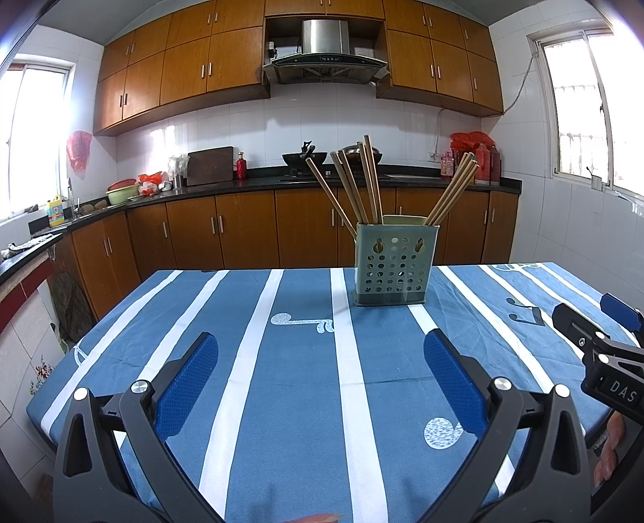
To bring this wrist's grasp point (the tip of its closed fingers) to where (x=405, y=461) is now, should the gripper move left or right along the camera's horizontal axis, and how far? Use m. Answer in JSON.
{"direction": "right", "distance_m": 0.074}

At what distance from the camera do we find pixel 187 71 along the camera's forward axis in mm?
1205

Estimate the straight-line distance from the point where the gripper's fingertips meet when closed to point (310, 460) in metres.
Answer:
0.145

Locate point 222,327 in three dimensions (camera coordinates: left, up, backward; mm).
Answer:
(153, -103, -353)

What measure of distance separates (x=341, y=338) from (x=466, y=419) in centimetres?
27.8

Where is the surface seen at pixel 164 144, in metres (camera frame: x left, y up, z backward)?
(1.390, 1.038, -1.704)

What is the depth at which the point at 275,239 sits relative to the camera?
1521mm

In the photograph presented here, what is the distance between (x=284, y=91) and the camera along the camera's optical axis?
1658 millimetres

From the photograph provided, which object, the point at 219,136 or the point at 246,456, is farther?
the point at 219,136

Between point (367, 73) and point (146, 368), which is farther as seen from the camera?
point (367, 73)

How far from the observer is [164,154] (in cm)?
173.6

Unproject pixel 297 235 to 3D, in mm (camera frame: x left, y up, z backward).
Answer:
(149, 161, -1525)

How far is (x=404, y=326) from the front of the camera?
0.351 metres

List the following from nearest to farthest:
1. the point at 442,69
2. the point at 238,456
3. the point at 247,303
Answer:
the point at 238,456
the point at 247,303
the point at 442,69

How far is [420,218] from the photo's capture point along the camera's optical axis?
1.304 feet

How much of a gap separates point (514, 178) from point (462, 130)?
2.208 feet

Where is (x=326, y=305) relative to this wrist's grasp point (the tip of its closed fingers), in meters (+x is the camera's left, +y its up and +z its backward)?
(-0.009, -0.040, -0.289)

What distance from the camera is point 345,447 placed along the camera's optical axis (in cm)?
17.9

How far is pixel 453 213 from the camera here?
1538 millimetres

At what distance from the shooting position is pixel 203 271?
548 millimetres

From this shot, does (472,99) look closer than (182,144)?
Yes

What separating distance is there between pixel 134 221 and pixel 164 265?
1.332 ft

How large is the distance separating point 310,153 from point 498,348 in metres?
1.476

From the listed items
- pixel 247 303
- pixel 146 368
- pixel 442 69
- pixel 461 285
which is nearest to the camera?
pixel 146 368

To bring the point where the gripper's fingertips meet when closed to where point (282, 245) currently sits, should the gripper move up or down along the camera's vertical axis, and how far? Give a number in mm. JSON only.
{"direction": "up", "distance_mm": 135}

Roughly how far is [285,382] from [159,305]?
1.017 ft

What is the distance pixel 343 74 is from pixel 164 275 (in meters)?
1.814
